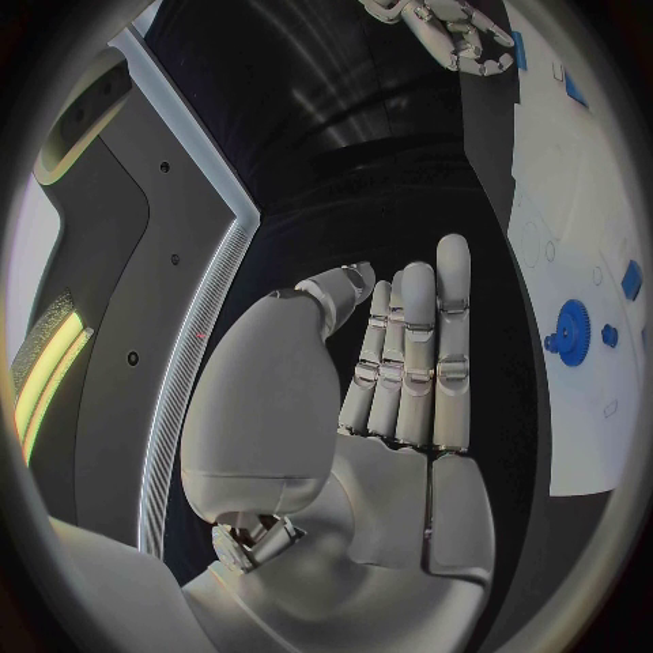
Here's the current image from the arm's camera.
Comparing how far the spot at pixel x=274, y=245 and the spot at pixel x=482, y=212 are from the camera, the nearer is the spot at pixel x=482, y=212.
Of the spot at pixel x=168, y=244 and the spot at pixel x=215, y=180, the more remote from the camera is the spot at pixel x=215, y=180.
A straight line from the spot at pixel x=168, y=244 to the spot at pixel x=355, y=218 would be 147.8 cm long.
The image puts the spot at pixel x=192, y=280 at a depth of 129.4 cm.
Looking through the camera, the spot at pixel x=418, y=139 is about 104.7 cm away.
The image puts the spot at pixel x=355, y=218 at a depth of 116.3 cm.
